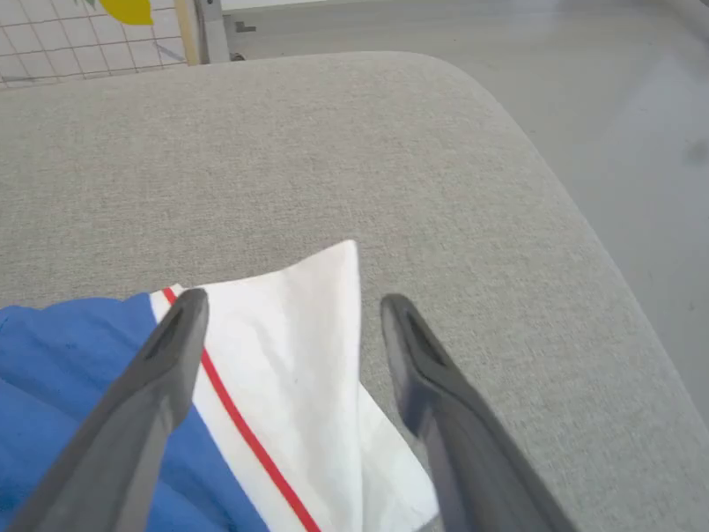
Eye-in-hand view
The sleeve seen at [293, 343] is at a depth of 20.7cm.
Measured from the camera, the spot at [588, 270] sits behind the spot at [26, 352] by 11.0cm.
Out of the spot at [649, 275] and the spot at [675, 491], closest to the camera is the spot at [675, 491].
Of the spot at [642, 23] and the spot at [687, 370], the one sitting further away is the spot at [642, 23].
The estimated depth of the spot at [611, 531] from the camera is 20.2cm.
